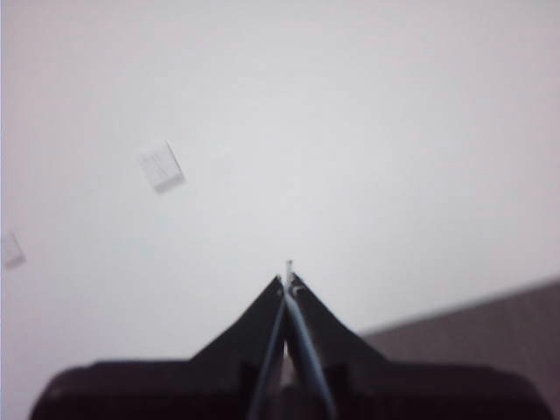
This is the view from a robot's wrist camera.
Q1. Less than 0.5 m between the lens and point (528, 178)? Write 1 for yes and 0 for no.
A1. 0

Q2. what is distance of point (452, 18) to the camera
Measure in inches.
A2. 27.1 in or so.

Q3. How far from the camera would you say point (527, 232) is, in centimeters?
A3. It's roughly 73.3 cm from the lens.

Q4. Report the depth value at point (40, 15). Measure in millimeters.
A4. Roughly 864 mm from the viewpoint.

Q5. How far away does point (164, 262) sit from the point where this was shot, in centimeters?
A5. About 95.3 cm from the camera.

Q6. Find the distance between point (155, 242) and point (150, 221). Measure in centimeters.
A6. The distance is about 5.3 cm.

